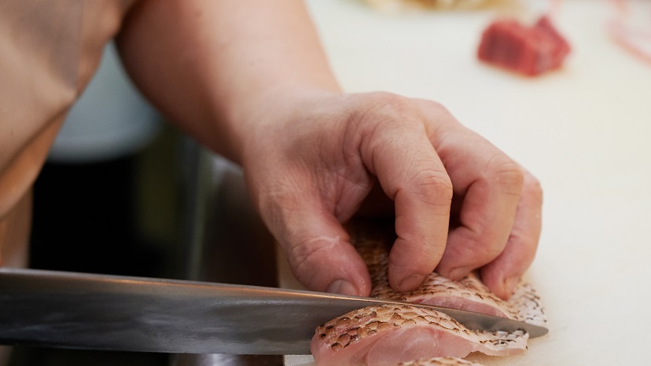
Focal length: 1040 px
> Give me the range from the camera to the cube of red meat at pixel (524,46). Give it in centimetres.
55.2 cm
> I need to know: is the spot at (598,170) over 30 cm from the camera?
yes
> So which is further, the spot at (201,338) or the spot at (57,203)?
the spot at (57,203)
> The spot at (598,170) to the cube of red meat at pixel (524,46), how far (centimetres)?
10.6 cm
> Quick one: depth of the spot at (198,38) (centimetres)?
43.8 cm
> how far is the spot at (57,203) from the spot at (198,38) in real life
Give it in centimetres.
37.5 cm
